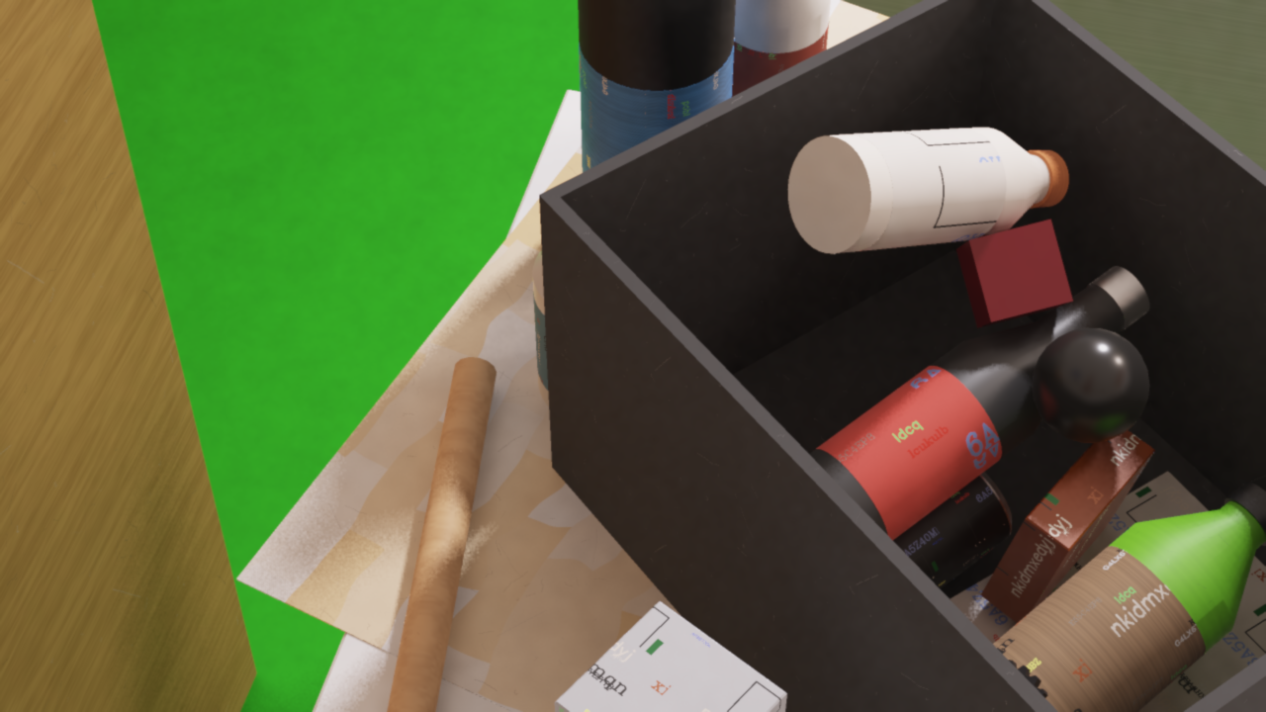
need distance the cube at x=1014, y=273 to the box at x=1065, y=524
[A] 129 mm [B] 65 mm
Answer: [A]
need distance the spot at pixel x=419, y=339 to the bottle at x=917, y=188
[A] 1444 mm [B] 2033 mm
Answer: [A]
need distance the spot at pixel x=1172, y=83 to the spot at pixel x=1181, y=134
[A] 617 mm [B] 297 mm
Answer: [A]
